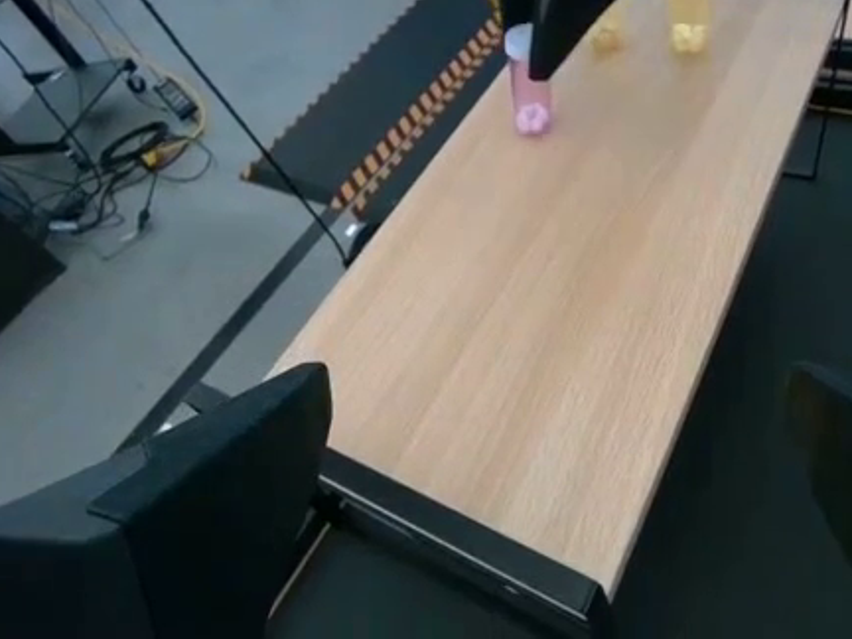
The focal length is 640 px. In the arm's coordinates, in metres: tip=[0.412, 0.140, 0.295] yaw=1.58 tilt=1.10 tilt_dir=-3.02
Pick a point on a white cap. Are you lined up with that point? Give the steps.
White cap: pixel (517, 42)
Spot straight below the gripper: (625, 633)
Offset right in the picture ≈ -0.017 m
Offset up in the picture ≈ 0.272 m
Picture right, in the arm's axes = (cos(yaw), sin(yaw)) = (cos(1.58), sin(1.58)) = (-0.009, 1.000)
Picture up, in the arm's axes = (-sin(yaw), cos(yaw)) = (-1.000, -0.009)
Move = offset right × picture right + offset up × picture up = -0.017 × (-0.009, 1.000) + 0.272 × (-1.000, -0.009) = (-0.272, -0.019) m
Target = tip + move = (0.412, 0.140) + (-0.272, -0.019) = (0.140, 0.121) m
Length of the move = √((-0.272)² + (-0.019)²) = 0.273 m
Lined up (within 0.02 m)? 0.273 ≥ 0.02, so no
